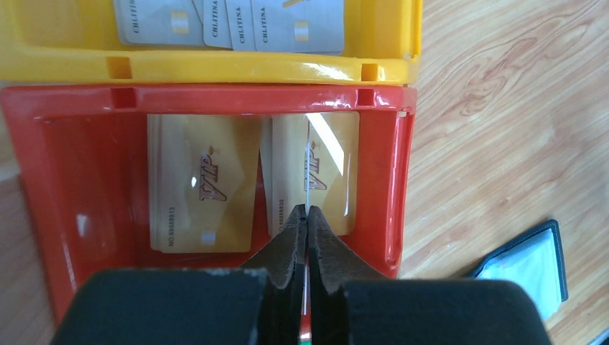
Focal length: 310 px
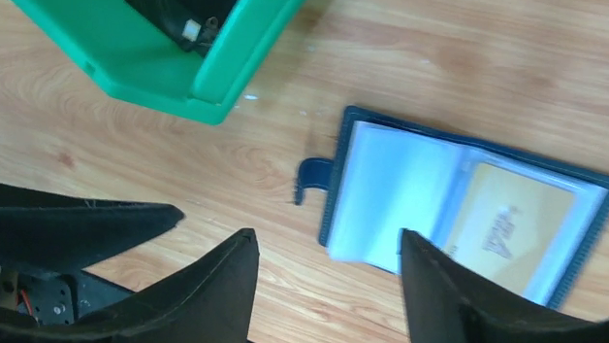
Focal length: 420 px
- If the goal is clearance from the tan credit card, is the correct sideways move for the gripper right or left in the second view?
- Left.
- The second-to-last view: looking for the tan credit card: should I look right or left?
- Left.
